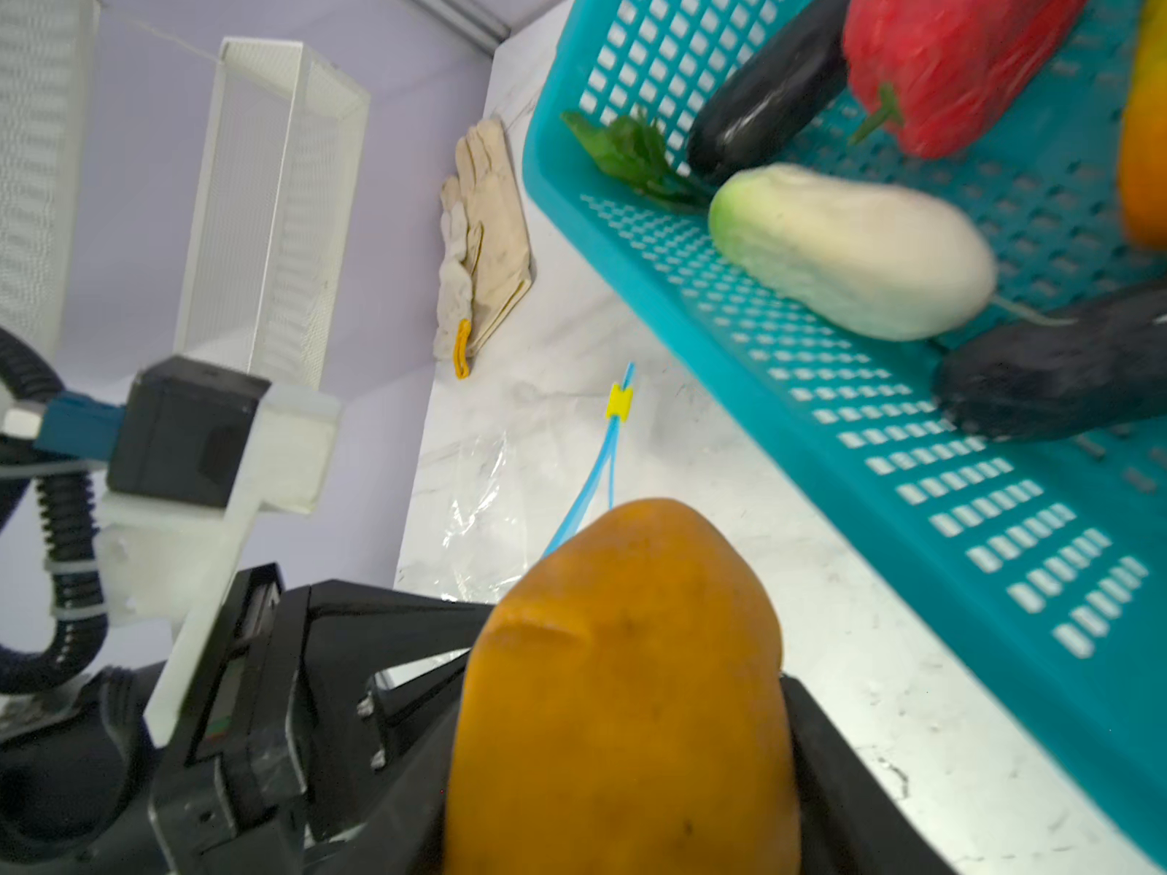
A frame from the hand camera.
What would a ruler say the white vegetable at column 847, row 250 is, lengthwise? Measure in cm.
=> 12.5 centimetres
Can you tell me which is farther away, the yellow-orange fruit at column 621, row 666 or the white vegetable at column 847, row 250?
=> the white vegetable
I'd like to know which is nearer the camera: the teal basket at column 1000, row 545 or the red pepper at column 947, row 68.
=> the teal basket
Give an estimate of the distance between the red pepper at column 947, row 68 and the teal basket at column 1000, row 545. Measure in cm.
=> 15.3 centimetres
